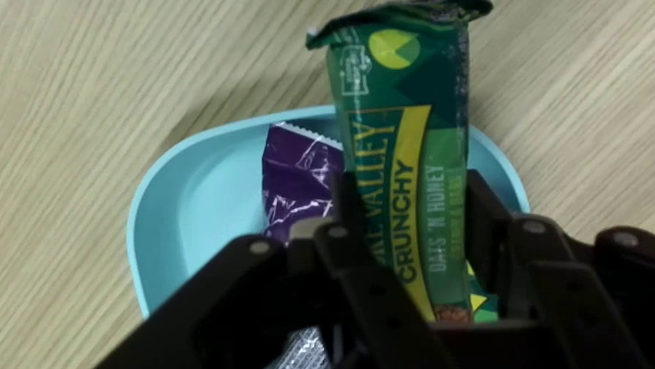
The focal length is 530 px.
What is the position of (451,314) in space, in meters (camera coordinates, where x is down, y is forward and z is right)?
(0.039, 0.166, 0.037)

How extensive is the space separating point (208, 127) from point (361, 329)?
0.188m

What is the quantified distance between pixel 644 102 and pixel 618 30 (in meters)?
0.035

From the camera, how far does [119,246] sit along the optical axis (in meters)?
0.286

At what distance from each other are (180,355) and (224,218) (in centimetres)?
18.7

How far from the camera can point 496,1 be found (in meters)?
0.228

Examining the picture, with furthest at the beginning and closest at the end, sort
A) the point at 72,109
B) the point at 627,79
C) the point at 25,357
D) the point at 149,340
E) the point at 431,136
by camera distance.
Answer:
1. the point at 25,357
2. the point at 72,109
3. the point at 627,79
4. the point at 431,136
5. the point at 149,340

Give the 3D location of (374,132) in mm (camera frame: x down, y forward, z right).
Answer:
(-14, 144, 13)

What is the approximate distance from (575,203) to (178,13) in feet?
0.682

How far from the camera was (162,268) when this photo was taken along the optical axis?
27.1 cm

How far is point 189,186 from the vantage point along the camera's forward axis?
26.5 centimetres

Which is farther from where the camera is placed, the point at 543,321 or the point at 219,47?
the point at 219,47

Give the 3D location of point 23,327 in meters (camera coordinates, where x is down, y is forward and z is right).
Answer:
(0.083, 0.310, -0.177)

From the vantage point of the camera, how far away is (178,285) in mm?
281

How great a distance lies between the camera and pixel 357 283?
0.100 m

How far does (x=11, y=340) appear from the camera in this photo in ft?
1.030

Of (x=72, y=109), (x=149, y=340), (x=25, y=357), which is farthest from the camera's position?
(x=25, y=357)

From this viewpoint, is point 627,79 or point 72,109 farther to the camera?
point 72,109

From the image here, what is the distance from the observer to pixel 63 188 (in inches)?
10.84

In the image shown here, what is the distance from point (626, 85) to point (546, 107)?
34mm

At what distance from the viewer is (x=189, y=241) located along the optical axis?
0.279 m

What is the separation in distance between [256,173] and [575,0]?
0.536ft
